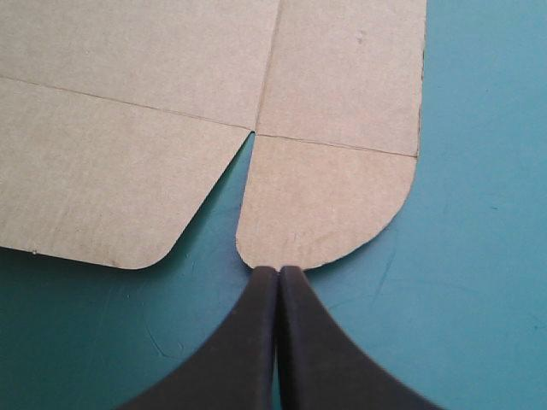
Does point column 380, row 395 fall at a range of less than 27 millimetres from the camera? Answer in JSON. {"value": false}
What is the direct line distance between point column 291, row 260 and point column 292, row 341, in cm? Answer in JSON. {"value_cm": 9.5}
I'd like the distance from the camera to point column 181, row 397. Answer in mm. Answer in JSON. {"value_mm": 61}
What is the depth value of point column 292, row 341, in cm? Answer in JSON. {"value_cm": 8.1}
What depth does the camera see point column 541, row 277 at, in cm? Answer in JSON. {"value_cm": 17.8}
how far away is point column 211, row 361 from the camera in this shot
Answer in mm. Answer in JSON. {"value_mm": 72}
